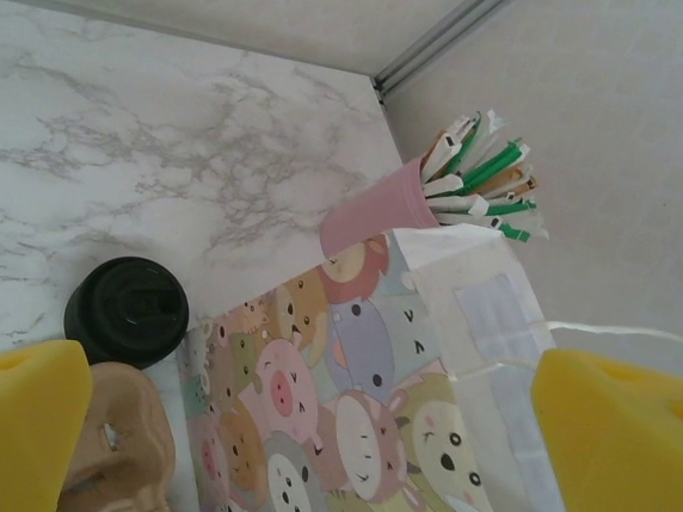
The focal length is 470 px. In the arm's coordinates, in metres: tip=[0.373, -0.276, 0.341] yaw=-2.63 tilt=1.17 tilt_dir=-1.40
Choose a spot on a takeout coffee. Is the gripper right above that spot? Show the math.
Takeout coffee: pixel (127, 309)
Spot straight below the gripper: (24, 453)
Error right in the picture ≈ 0.033 m
Error up in the picture ≈ 0.098 m
Picture right, in the arm's axes = (cos(yaw), sin(yaw)) = (cos(-2.63), sin(-2.63)) = (-0.872, -0.490)
Picture up, in the arm's axes = (-sin(yaw), cos(yaw)) = (0.490, -0.872)
Move = error right · picture right + error up · picture up = 0.033 · (-0.872, -0.490) + 0.098 · (0.490, -0.872) = (0.019, -0.102) m
Goal = tip + move = (0.373, -0.276) + (0.019, -0.102) = (0.392, -0.378) m
Length of the move = √(0.019² + (-0.102)²) = 0.104 m
Lined up (within 0.02 m)? 0.104 ≥ 0.02, so no
